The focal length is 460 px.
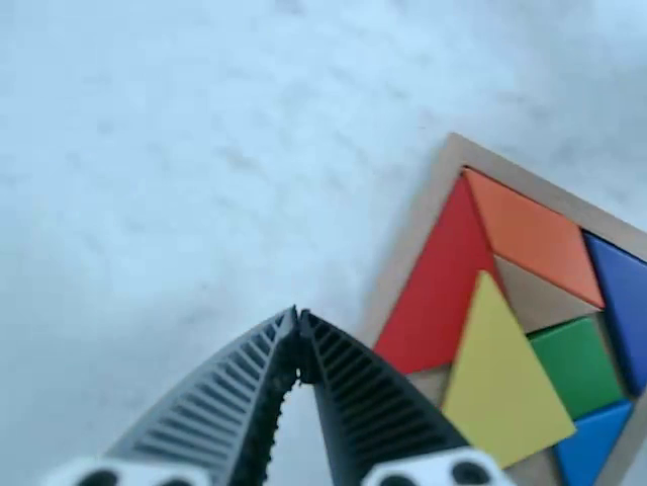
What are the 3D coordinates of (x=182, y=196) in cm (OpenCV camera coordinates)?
(-5.9, -1.9, 19.0)

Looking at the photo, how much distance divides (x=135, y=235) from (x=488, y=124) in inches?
5.95

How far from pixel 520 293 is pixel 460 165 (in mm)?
55

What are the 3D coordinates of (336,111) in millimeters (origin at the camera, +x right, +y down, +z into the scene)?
(5, -53, 185)

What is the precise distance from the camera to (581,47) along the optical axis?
178 millimetres

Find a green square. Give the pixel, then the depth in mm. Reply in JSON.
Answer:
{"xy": [576, 363], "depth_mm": 179}

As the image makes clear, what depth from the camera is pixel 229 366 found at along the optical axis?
0.337 feet

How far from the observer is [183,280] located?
192 mm

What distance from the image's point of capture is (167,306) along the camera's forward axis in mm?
193

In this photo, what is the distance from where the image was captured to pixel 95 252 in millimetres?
194

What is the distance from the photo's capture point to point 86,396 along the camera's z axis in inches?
7.71

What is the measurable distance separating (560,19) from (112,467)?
20.5cm

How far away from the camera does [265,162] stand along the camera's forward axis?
0.188m

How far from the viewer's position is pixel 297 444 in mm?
192

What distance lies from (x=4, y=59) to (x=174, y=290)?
0.398 feet

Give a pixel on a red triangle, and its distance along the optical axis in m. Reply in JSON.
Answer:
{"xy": [441, 288], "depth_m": 0.180}
